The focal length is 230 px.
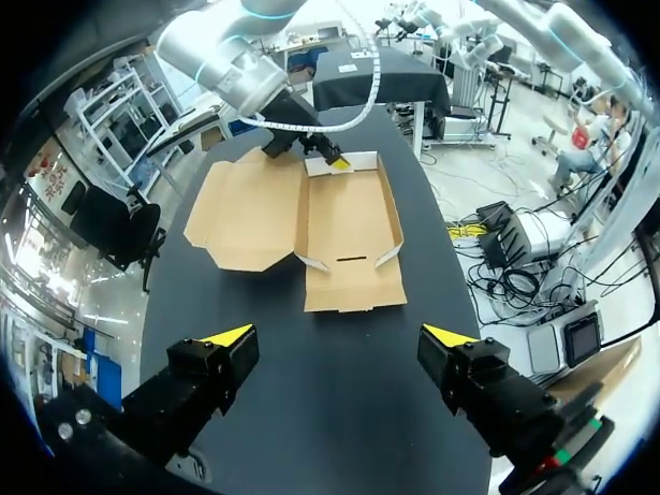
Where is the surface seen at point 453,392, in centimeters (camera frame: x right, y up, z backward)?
(4.8, -5.7, -6.6)

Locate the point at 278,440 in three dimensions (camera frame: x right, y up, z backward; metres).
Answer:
(-0.082, -0.293, -0.243)

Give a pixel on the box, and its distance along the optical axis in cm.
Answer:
(345, 217), 37.6 cm

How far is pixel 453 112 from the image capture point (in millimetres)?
1291

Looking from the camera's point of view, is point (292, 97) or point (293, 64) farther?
point (293, 64)

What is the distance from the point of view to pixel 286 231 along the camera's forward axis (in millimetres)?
320

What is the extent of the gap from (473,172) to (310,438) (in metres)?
1.824

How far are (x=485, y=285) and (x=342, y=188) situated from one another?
0.936m

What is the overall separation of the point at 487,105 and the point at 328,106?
6.545 feet

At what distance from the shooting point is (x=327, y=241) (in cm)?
35.7

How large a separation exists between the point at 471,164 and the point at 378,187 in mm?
1557

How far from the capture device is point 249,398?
28.7 cm

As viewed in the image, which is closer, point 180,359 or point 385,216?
point 180,359

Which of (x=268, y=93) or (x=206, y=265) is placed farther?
(x=206, y=265)

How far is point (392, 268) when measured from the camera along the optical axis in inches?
12.28

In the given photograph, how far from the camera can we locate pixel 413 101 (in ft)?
3.357

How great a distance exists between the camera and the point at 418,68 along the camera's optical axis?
3.042 feet

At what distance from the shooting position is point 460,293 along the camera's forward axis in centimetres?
31.0
